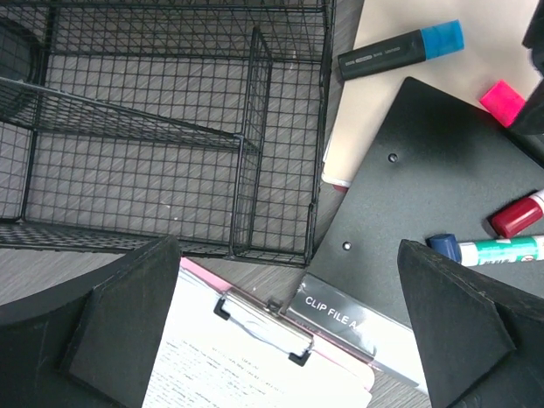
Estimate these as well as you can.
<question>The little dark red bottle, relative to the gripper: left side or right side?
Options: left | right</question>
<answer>right</answer>
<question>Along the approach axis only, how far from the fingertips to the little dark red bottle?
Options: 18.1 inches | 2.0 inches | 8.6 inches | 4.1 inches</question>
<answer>4.1 inches</answer>
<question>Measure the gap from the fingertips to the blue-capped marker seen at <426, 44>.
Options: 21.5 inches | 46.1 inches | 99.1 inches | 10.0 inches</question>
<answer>10.0 inches</answer>
